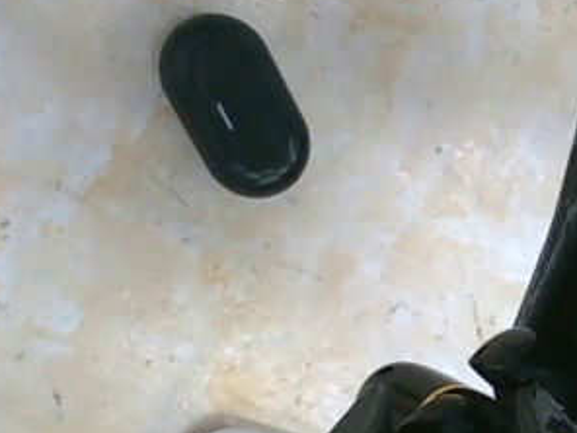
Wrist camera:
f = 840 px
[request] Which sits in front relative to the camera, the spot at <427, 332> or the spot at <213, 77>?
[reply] spot at <213, 77>
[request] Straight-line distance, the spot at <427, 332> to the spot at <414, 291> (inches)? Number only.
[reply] 0.8
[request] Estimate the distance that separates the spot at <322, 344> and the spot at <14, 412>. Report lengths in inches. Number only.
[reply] 4.5
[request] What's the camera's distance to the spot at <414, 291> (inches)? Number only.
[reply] 13.9
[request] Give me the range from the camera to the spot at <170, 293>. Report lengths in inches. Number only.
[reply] 13.0
